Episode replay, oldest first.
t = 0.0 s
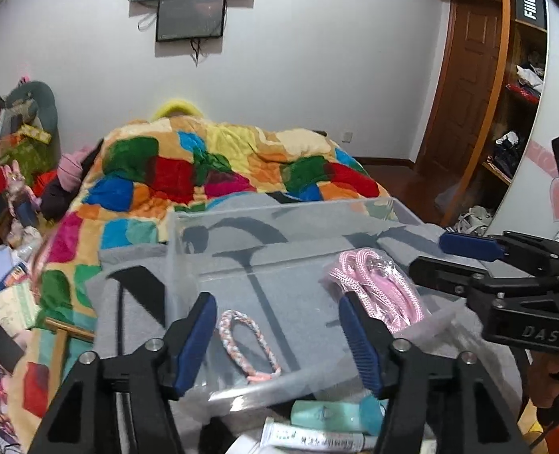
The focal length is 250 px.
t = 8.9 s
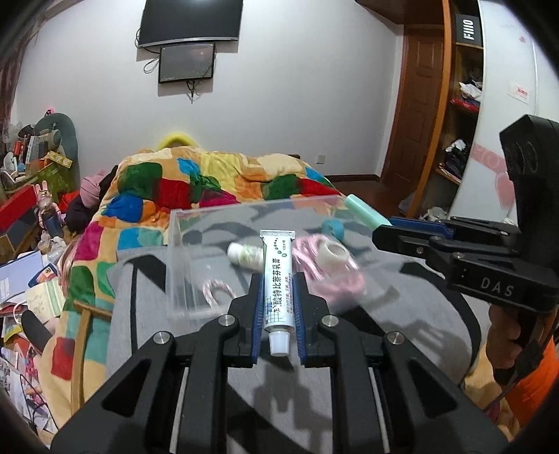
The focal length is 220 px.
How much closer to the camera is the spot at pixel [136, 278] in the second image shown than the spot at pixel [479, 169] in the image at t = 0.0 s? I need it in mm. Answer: 809 mm
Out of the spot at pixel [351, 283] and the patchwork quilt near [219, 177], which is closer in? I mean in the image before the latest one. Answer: The spot at pixel [351, 283]
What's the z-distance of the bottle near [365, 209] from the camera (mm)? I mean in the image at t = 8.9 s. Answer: 155 mm
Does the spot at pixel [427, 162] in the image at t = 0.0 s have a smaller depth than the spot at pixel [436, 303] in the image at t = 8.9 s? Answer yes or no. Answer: No
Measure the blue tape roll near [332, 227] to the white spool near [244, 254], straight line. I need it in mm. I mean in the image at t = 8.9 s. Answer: 143 mm
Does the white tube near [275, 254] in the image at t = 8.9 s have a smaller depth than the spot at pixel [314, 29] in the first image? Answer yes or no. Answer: Yes
